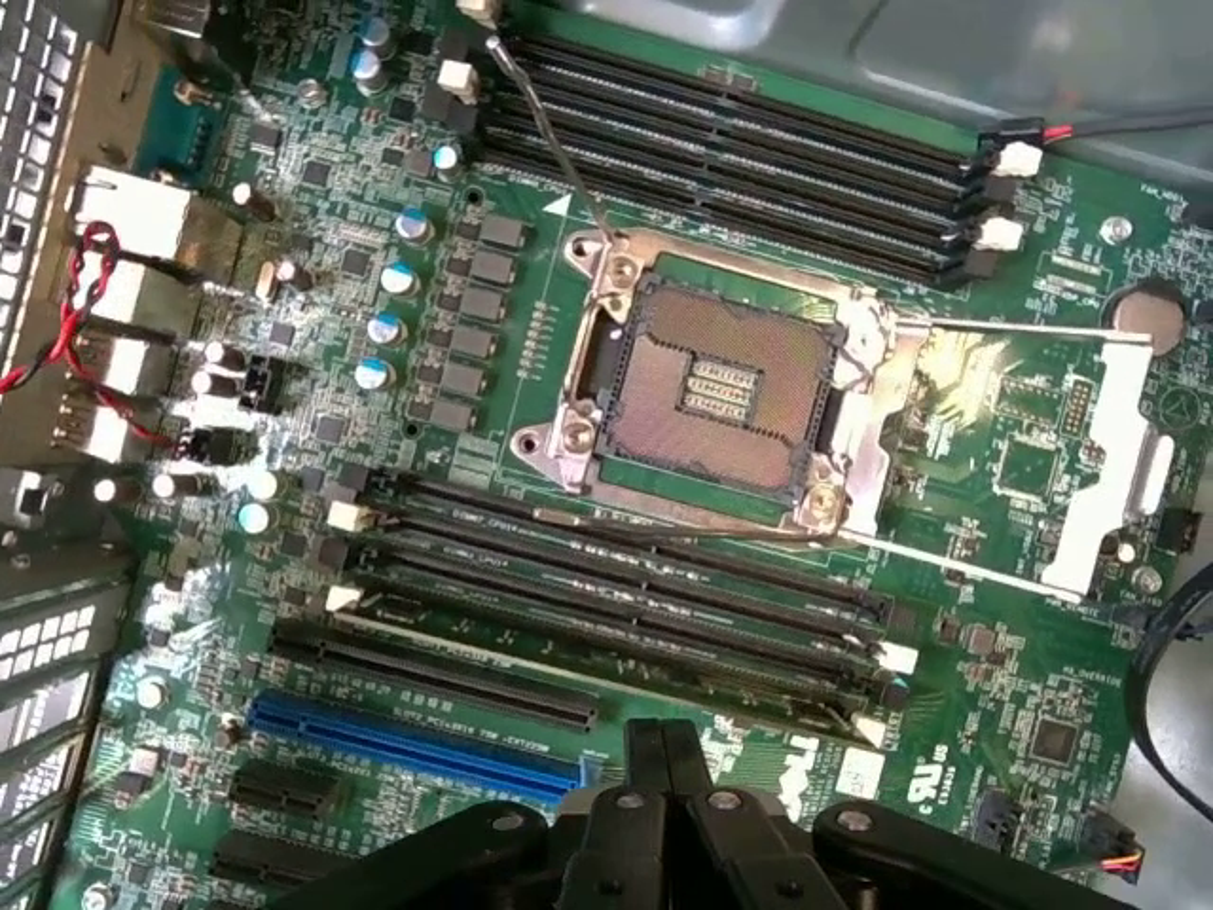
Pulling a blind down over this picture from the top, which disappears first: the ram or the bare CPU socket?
the bare CPU socket

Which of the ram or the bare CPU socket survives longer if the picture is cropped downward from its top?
the ram

